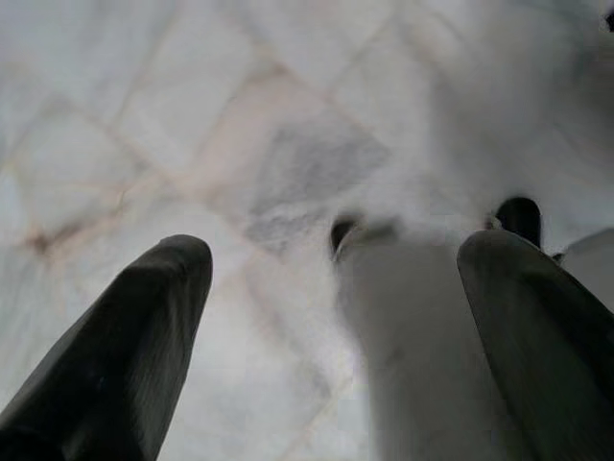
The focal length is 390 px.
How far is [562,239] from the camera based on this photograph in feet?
1.963

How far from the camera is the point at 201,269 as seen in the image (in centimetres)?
9.3

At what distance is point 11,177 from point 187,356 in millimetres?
721

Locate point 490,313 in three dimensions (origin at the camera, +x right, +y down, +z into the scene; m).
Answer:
(0.041, 0.019, 0.089)

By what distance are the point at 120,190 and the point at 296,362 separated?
396 millimetres

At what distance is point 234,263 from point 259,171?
15.1 cm

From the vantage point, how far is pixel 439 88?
0.590m

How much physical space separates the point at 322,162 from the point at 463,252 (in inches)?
20.26

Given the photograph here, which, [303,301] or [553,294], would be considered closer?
[553,294]

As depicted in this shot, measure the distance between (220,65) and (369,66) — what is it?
230mm

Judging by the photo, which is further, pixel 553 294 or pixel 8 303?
pixel 8 303

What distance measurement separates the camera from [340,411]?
2.073 ft

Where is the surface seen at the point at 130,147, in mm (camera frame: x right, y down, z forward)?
(-286, -132, 615)

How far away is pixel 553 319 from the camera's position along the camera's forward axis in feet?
0.220

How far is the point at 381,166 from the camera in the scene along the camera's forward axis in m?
0.600

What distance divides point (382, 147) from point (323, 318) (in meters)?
0.283

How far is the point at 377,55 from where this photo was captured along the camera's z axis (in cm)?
58.9

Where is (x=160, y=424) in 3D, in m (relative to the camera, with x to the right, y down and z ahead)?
(-0.028, 0.036, 0.071)

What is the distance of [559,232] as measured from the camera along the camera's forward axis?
59.8 centimetres

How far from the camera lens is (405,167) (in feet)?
1.963
